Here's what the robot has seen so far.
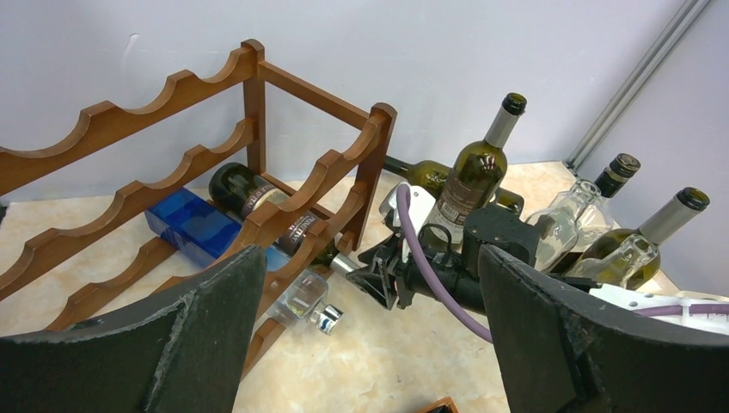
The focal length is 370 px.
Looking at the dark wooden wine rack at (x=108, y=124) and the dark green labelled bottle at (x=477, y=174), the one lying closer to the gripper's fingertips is the dark wooden wine rack.
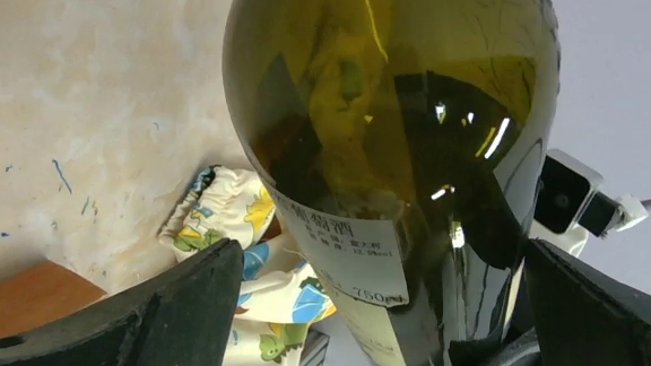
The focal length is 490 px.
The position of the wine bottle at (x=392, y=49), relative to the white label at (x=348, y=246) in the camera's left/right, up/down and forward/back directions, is 0.9 centimetres right, 3.7 centimetres up and 2.3 centimetres back.
